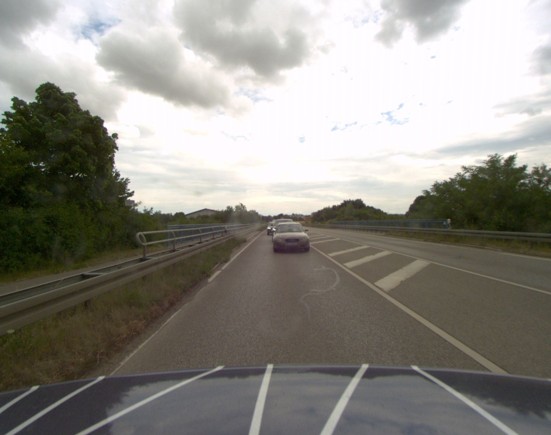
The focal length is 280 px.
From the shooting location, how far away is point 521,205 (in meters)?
14.2

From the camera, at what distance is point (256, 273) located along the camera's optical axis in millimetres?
8829

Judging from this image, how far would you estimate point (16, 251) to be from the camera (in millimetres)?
8611

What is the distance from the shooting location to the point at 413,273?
26.8 ft

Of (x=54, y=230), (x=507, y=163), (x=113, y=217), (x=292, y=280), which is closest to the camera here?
(x=292, y=280)

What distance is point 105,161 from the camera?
12091 millimetres

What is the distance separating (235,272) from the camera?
9.14m

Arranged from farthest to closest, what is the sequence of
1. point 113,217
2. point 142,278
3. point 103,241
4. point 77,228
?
point 113,217, point 103,241, point 77,228, point 142,278

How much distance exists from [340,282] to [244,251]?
855cm

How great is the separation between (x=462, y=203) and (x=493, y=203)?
1921 millimetres

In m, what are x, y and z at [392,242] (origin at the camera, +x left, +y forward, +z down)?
(-7.49, 18.15, 1.66)

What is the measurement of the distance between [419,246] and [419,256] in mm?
4237

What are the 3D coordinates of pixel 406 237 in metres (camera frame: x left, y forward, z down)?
(-9.47, 20.58, 1.46)

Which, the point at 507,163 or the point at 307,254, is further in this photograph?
the point at 507,163

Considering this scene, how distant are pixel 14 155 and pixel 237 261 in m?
9.68

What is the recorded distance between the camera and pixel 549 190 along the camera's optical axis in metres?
14.7

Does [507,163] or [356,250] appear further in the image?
[507,163]

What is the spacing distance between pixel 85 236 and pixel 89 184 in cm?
496

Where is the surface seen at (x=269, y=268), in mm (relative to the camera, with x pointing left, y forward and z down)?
(241, 9716, 1797)

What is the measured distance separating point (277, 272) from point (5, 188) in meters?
9.86

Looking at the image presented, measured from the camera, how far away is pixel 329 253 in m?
13.5

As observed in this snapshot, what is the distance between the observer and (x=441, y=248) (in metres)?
14.2
